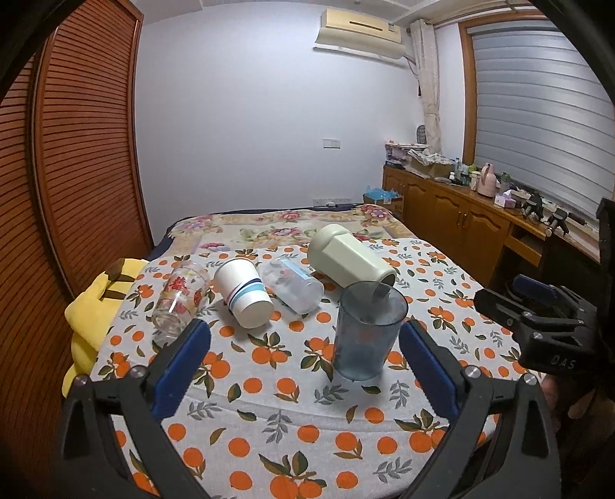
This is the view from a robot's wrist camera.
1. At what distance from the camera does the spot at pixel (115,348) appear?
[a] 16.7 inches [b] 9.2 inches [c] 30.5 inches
b
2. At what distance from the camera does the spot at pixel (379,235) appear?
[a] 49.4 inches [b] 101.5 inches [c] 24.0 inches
a
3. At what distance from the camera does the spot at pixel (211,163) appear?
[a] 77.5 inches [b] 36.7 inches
a
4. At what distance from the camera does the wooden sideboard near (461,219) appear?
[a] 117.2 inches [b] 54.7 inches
b
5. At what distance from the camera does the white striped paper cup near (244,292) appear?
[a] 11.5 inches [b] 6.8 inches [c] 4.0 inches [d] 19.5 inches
a
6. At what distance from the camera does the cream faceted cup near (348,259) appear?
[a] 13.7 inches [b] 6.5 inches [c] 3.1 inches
a
